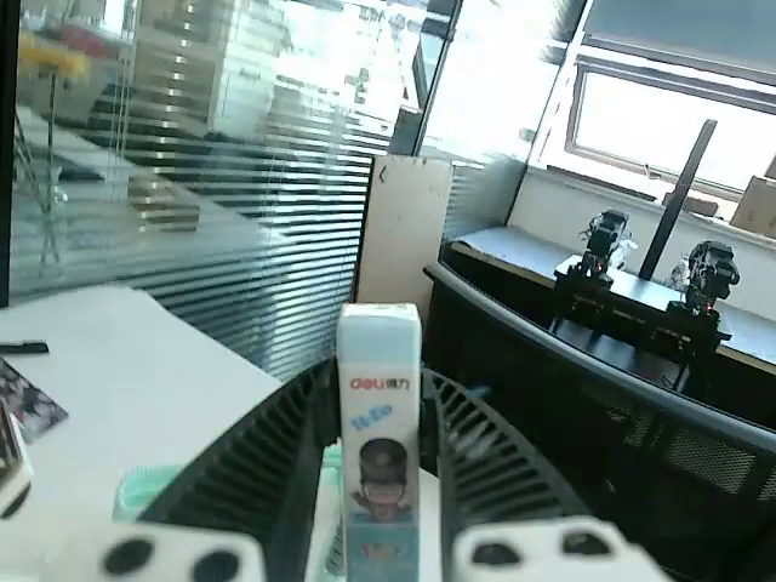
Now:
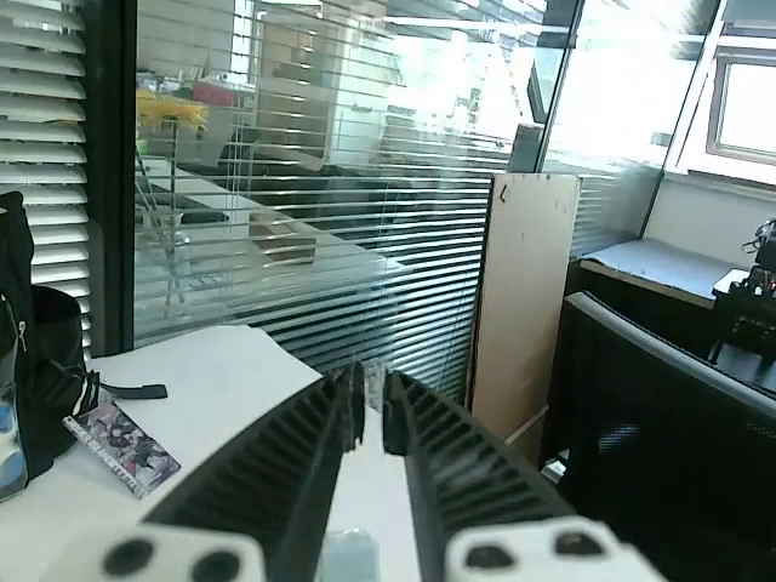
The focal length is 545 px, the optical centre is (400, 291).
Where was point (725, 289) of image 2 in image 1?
[564, 271]
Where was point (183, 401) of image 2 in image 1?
[67, 357]
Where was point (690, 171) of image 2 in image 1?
[549, 166]
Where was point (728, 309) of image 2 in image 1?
[567, 289]
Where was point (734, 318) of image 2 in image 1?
[573, 297]
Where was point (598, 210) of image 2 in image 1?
[468, 196]
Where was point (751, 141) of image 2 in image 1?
[600, 144]
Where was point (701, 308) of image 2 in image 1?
[546, 288]
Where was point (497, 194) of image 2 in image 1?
[377, 174]
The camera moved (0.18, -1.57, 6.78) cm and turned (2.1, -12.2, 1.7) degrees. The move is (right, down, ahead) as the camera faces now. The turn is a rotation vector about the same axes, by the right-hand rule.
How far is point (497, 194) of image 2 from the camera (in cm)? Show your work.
Match in image 1: (377, 174)
Lens distortion: small
Without the rotation = (377, 174) rotated by (-2.1, 12.2, -1.7) degrees = (490, 192)
Parallax in x = 490 - 497 = -7 px, too small to triangulate
Depth ≈ 104.5 cm
